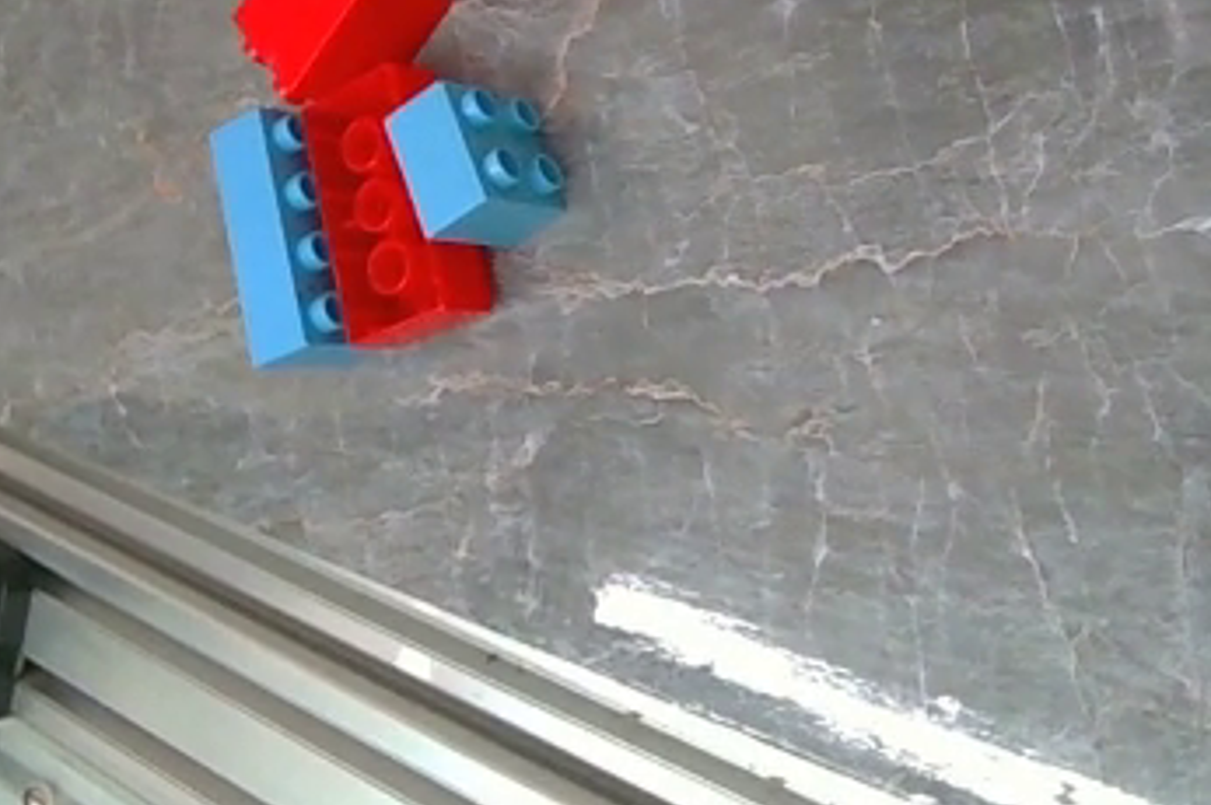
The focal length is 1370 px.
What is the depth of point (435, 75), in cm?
34.6
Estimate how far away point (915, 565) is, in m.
0.278
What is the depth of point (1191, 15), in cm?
25.8
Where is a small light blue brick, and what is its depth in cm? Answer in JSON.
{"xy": [481, 169], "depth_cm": 30.7}
